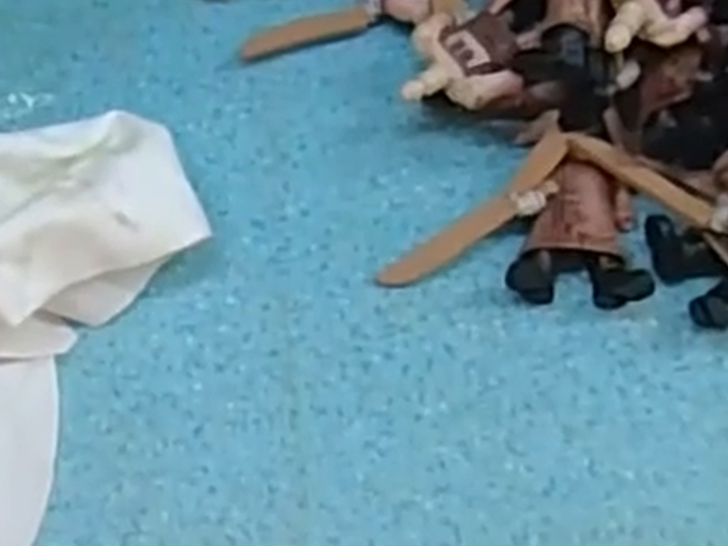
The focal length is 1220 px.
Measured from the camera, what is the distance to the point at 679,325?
1.209 ft

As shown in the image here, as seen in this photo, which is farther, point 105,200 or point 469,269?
point 469,269

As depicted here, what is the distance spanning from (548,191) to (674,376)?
0.209ft

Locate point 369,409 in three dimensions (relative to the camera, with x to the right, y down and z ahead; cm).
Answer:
(0.1, 3.8, 34.9)

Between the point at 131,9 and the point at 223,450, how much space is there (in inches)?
6.17

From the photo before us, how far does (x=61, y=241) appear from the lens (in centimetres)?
32.5

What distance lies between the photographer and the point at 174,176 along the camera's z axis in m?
0.34

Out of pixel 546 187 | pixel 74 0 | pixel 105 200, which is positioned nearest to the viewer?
pixel 105 200

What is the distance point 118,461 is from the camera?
335mm

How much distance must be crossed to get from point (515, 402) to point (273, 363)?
7.0 centimetres

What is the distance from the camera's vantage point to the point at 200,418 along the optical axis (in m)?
0.34

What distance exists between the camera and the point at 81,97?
387 mm

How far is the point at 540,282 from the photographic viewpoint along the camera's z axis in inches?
14.02

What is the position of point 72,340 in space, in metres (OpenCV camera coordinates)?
(-0.084, 0.020, 0.351)

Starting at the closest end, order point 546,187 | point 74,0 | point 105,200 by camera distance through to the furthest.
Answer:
1. point 105,200
2. point 546,187
3. point 74,0

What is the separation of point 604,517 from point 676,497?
0.069 ft

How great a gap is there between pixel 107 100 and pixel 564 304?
0.16 metres

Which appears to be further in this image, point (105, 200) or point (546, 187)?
point (546, 187)

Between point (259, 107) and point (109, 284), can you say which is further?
point (259, 107)

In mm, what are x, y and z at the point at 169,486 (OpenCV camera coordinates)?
(-53, 58, 333)

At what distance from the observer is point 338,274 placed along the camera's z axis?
0.37 meters

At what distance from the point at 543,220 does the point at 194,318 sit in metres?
0.11

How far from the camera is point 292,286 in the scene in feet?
1.19
